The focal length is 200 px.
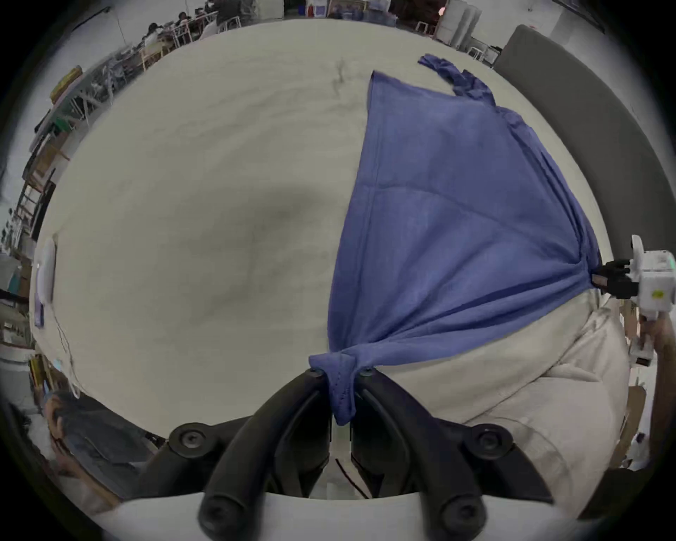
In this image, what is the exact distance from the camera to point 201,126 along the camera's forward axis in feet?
0.538

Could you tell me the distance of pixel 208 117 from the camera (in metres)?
0.166
